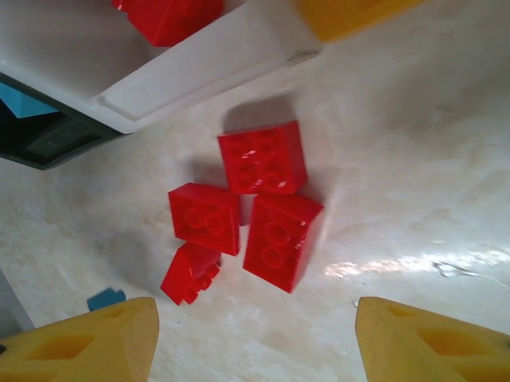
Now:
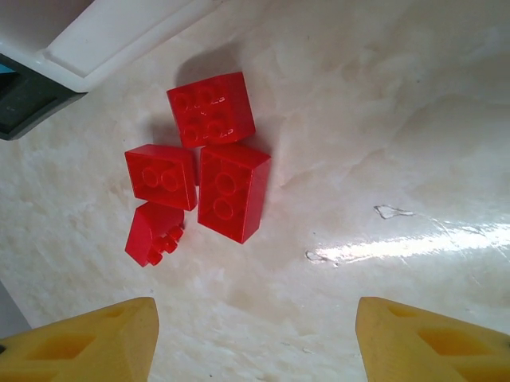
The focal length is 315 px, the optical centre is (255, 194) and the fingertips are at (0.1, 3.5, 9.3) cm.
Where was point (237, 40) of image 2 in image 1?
[294, 89]
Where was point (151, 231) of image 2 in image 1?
[192, 273]
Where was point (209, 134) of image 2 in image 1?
[261, 183]
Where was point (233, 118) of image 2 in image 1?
[288, 170]
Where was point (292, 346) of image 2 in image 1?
out of view
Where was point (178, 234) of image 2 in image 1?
[214, 272]
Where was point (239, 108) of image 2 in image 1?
[295, 159]
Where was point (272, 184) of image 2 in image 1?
[321, 232]
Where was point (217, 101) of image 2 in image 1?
[273, 152]
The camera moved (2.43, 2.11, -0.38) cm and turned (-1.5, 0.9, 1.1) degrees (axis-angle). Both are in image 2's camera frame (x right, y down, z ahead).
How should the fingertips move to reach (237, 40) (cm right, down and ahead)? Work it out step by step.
Same point in image 1: (294, 89)
Lens distortion: small
Without the rotation = (294, 89) rotated by (1.5, -0.9, -1.1) degrees = (287, 79)
Shift in x = 287 − 237 = 50 px
Pixels from centre = 287 − 255 = 32 px
Depth = (focal length × move right − pixels from centre × move ahead) ÷ shift = (315 × 2.43 − 32 × (-0.38)) ÷ 50 = (765.45 − (-12.16)) ÷ 50 = 777.61 ÷ 50 = 15.6 cm
Right of the camera = (x − centre x) × depth ÷ focal length = (237 − 255) × 15.6 ÷ 315 = -0.9 cm
Down from the camera = (y − centre y) × depth ÷ focal length = (40 − 194) × 15.6 ÷ 315 = -7.6 cm
Offset = (right, down, depth) − fingertips = (-0.9, -7.6, 15.6) − (0.1, 3.5, 9.3) = (-1.0, -11.1, 6.3) cm
Would the fingertips close on that exact spot? no
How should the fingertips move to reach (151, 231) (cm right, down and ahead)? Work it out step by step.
Same point in image 1: (192, 273)
Lens distortion: small
Without the rotation = (192, 273) rotated by (1.5, -0.9, -1.1) degrees = (189, 266)
Shift in x = 189 − 151 = 38 px
Pixels from centre = 189 − 255 = -66 px
Depth = (focal length × move right − pixels from centre × move ahead) ÷ shift = (315 × 2.43 − (-66) × (-0.38)) ÷ 38 = (765.45 − 25.08) ÷ 38 = 740.37 ÷ 38 = 19.5 cm
Right of the camera = (x − centre x) × depth ÷ focal length = (151 − 255) × 19.5 ÷ 315 = -6.4 cm
Down from the camera = (y − centre y) × depth ÷ focal length = (231 − 194) × 19.5 ÷ 315 = 2.3 cm
Offset = (right, down, depth) − fingertips = (-6.4, 2.3, 19.5) − (0.1, 3.5, 9.3) = (-6.5, -1.2, 10.2) cm
Would the fingertips close on that exact spot? no
